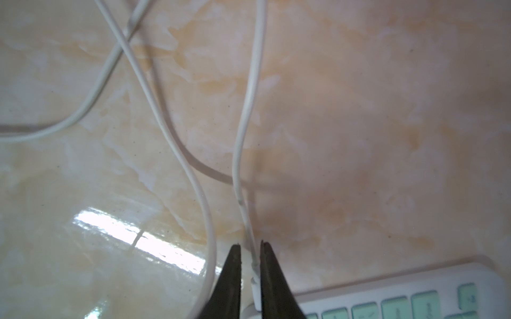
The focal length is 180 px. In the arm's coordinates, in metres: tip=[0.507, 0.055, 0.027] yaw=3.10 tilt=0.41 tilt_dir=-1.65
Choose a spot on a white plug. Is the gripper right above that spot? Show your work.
White plug: pixel (255, 287)
Spot straight below the gripper: (250, 245)
Offset right in the picture: about 0.004 m
Offset up in the picture: about -0.025 m
Picture right, in the arm's axes = (cos(yaw), sin(yaw)) = (cos(3.10), sin(3.10)) = (-0.999, 0.042)
Picture up, in the arm's axes = (-sin(yaw), cos(yaw)) = (-0.042, -0.999)
Move = offset right * picture right + offset up * picture up = 0.004 * (-0.999, 0.042) + (-0.025) * (-0.042, -0.999) = (-0.003, 0.025) m
New position = tip + move = (0.507, 0.055) + (-0.003, 0.025) = (0.504, 0.080) m
Length of the move = sqrt((-0.003)^2 + 0.025^2) = 0.025 m
Lined up (within 0.02 m)? 0.025 >= 0.02, so no
